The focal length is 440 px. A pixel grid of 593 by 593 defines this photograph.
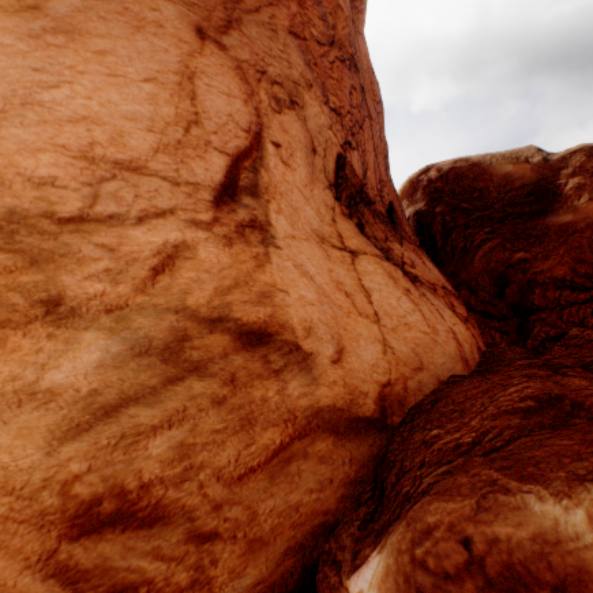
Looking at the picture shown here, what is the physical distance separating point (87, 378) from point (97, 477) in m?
1.20

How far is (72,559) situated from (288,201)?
20.6 ft

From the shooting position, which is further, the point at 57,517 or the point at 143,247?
the point at 143,247

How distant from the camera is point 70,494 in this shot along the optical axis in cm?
477

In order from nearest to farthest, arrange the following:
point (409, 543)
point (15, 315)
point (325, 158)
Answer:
1. point (409, 543)
2. point (15, 315)
3. point (325, 158)

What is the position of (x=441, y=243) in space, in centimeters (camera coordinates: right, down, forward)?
(653, -231, 2036)

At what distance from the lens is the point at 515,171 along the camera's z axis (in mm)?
20612

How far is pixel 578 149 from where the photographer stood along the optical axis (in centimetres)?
1961

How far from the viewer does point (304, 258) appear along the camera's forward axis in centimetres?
734

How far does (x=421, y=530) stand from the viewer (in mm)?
4390

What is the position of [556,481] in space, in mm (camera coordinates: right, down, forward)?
(2432, 1748, 4018)

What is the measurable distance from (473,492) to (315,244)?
4.81 metres

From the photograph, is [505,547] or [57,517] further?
[57,517]

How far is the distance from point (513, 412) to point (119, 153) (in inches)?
246

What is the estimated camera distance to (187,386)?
555 cm

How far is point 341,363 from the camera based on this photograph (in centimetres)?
661

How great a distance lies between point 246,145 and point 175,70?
1573 millimetres

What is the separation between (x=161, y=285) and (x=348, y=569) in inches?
174

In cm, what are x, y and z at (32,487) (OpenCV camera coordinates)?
(-303, 219, 470)

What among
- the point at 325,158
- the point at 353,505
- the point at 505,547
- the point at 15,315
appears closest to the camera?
the point at 505,547

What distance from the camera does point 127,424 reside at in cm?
496

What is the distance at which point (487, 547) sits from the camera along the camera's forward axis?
4.02 meters

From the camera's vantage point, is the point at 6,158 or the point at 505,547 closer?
the point at 505,547
